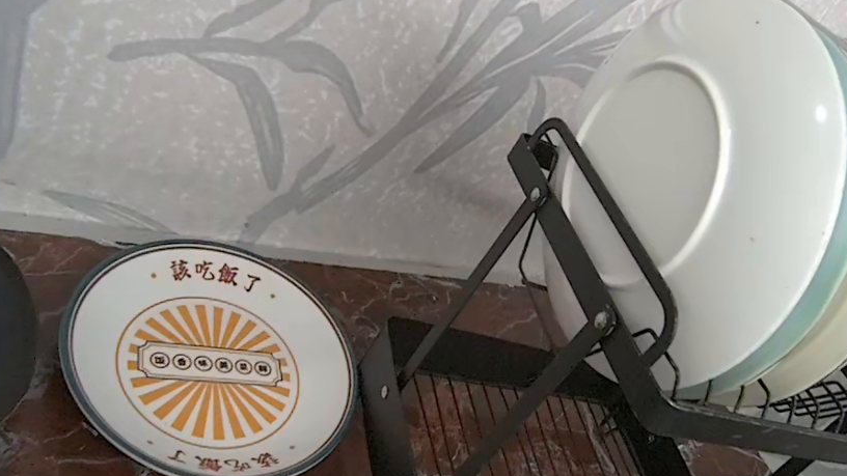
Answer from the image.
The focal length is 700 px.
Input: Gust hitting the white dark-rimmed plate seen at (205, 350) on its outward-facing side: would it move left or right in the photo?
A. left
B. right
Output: B. right
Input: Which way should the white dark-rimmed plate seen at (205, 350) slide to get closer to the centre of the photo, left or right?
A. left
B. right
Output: B. right
